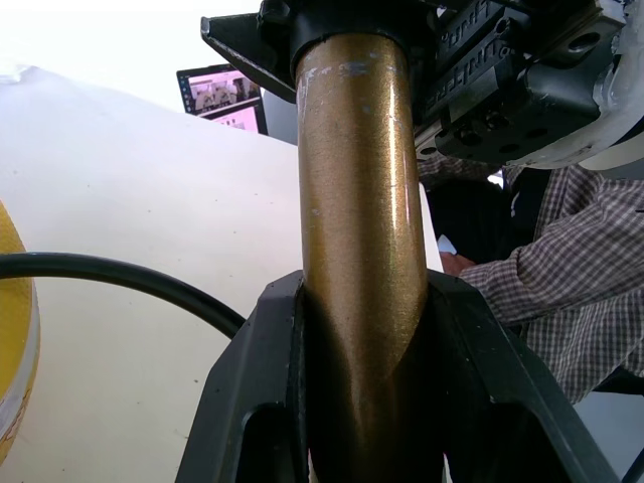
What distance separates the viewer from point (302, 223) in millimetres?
85

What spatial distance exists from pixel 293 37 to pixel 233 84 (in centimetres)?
76.5

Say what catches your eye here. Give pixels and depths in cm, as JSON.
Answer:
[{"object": "plaid shirt", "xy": [548, 291], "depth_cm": 59.4}]

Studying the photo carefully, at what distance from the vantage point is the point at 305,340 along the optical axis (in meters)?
0.079

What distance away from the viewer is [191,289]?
0.090 m

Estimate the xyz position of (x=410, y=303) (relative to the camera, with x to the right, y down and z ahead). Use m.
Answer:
(0.016, 0.011, 0.074)

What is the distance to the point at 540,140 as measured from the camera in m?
0.110

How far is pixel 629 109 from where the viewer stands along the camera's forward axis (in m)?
0.103

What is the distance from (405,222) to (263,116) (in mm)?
832

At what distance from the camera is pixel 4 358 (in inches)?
4.68

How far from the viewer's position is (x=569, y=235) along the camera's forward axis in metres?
0.574

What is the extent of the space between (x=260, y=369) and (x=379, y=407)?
23 mm

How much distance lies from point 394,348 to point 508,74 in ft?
0.231

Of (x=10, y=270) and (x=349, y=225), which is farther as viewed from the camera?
(x=10, y=270)

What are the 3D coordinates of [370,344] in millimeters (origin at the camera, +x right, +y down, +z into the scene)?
(8, 18, 70)

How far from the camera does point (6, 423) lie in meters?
0.125

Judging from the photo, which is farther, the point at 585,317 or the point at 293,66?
the point at 585,317

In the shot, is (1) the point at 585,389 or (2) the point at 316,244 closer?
(2) the point at 316,244
